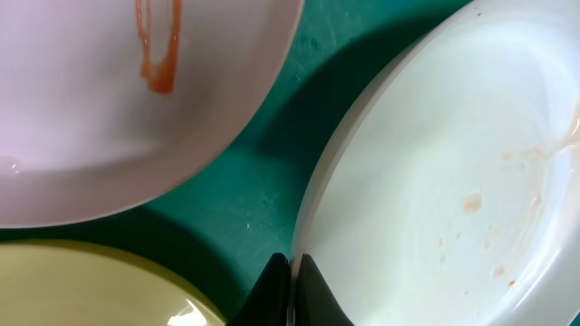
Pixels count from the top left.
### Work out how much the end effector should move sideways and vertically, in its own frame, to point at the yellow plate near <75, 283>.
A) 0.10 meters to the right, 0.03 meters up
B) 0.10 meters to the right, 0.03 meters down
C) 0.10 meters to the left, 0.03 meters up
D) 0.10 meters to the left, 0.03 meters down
D

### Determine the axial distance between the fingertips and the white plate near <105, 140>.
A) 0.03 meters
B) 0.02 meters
A

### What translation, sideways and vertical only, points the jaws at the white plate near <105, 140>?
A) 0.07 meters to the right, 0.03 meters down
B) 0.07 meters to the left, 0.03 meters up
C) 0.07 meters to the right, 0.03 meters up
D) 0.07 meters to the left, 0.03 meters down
B

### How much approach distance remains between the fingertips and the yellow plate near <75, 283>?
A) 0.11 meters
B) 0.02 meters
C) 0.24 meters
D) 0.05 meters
B

